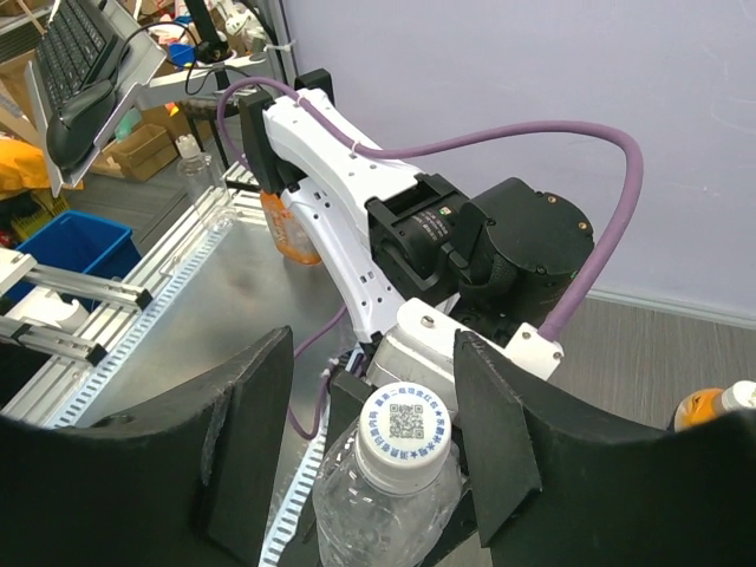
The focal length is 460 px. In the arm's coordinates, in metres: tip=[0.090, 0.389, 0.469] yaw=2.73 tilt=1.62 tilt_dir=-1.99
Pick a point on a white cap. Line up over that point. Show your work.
White cap: pixel (403, 448)
Where the gripper would land: below the picture
Gap right in the picture ~ 0.010 m
Gap up in the picture ~ -0.032 m (measured in the arm's xy plane; from this camera angle, the point appears above the landing spot)
Picture right, in the arm's axes = (cos(yaw), sin(yaw)) = (cos(2.73), sin(2.73)) = (-0.916, 0.400)
Picture up, in the arm's axes = (-sin(yaw), cos(yaw)) = (-0.400, -0.916)
Move = gap right * picture right + gap up * picture up = 0.010 * (-0.916, 0.400) + (-0.032) * (-0.400, -0.916) = (0.004, 0.033) m
Target = tip + move = (0.090, 0.389) + (0.004, 0.033) = (0.094, 0.422) m
Distance to move = sqrt(0.004**2 + 0.033**2) = 0.033 m
Lined up before the move (within 0.02 m)? 0.033 >= 0.02, so no
